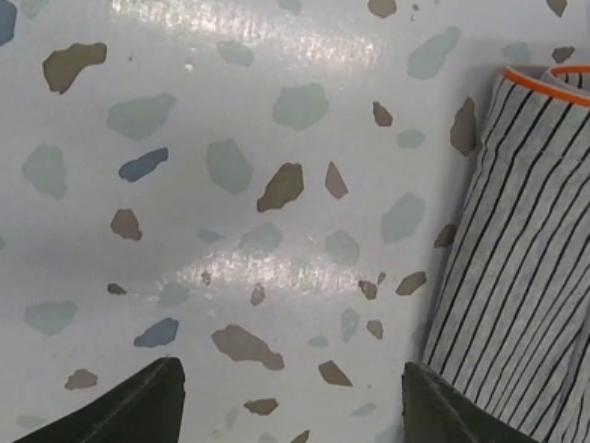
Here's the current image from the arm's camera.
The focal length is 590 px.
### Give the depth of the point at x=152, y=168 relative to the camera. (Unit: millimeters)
Approximately 187 mm.

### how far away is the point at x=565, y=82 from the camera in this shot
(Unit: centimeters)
Approximately 22.1 cm.

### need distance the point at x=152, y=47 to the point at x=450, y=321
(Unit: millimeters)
Approximately 150 mm.

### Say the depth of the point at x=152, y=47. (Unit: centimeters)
Approximately 17.8 cm.

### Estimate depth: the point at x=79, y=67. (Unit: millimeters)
Approximately 173 mm.

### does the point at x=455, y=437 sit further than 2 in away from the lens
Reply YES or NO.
YES.

